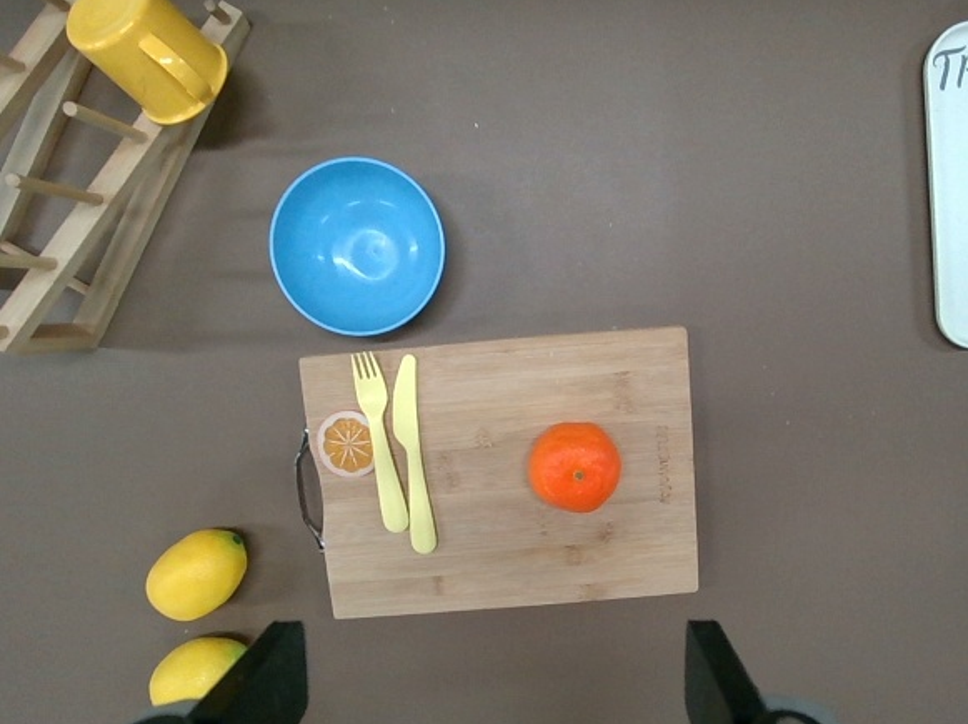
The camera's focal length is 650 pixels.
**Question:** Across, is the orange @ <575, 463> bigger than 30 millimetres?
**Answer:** Yep

